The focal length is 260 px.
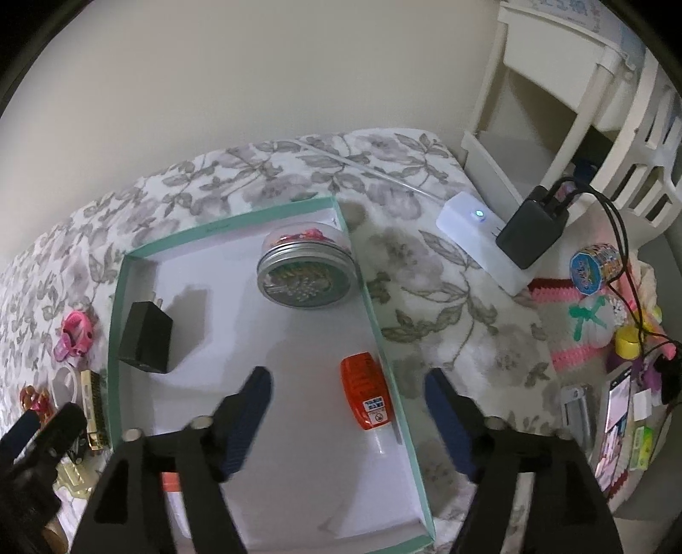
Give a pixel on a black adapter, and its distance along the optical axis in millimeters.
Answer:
[531,235], 173 millimeters

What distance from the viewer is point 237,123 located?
0.297 meters

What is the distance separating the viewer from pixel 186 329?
19.7 centimetres

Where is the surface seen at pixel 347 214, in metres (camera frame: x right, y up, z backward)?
(0.002, 0.087, -0.256)

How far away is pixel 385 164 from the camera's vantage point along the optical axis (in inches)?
11.79

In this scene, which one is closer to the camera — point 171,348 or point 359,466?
point 359,466

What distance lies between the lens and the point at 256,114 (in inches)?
11.53

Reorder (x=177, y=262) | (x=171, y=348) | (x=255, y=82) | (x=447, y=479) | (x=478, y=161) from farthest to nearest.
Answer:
(x=478, y=161) > (x=255, y=82) > (x=177, y=262) > (x=171, y=348) > (x=447, y=479)

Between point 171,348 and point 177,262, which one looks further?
point 177,262

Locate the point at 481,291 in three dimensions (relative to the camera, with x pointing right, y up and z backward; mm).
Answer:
(129, 9, -225)

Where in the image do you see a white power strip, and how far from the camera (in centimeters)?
[482, 239], 22.1 centimeters

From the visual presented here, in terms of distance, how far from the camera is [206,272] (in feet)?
0.728

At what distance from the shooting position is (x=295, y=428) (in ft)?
0.556

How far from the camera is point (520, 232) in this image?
181 mm

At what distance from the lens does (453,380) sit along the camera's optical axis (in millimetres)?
189

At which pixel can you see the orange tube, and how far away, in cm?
[367, 394], 16.4 cm

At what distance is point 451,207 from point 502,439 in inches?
8.80

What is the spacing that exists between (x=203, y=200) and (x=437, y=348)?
0.988 feet

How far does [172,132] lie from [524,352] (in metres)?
0.530

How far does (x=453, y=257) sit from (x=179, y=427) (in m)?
0.290
